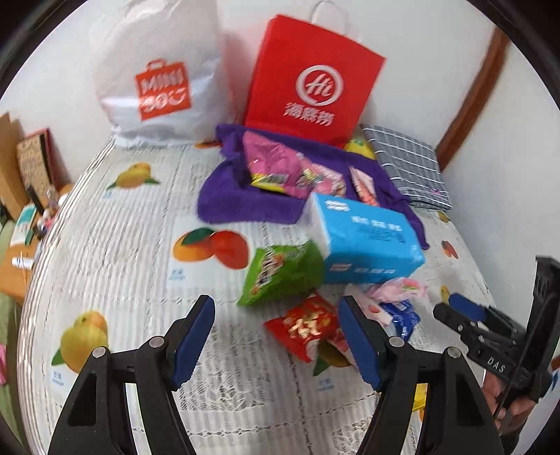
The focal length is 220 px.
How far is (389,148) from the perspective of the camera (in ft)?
1.543

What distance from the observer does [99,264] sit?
17.1 cm

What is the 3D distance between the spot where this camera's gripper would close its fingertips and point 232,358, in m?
0.078

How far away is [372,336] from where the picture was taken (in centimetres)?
7.6

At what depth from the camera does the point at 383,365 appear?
0.063m

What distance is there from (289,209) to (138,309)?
20.4 centimetres

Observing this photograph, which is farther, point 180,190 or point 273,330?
point 180,190

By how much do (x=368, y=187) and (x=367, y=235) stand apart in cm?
18.2

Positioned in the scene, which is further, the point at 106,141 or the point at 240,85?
the point at 240,85

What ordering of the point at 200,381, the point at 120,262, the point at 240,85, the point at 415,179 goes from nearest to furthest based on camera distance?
the point at 200,381 < the point at 120,262 < the point at 240,85 < the point at 415,179

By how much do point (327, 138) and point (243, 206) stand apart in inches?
11.04

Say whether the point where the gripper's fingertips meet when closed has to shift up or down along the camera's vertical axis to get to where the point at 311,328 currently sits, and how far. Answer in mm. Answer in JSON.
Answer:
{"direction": "down", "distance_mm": 36}

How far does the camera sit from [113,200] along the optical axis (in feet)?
0.737

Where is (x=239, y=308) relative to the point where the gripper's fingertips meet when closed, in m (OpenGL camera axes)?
(-0.033, -0.027, -0.062)

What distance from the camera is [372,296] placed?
0.222 meters

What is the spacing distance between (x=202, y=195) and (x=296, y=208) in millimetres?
115

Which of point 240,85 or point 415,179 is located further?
point 415,179

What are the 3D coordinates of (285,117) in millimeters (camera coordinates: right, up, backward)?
(20, 241, -361)

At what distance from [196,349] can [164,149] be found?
1.170 feet

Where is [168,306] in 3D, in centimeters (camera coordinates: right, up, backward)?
(-9.7, -5.8, -17.3)

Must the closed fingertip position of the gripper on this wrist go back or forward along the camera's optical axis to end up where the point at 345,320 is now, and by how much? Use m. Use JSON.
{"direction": "back", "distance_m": 0.029}

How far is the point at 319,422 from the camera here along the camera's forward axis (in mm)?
137

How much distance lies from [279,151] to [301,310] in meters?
0.208

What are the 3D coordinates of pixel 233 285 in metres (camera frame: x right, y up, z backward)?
(-0.041, -0.042, -0.206)

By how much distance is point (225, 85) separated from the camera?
11.32 inches

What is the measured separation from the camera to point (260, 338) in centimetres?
17.9

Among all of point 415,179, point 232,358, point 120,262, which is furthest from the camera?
point 415,179
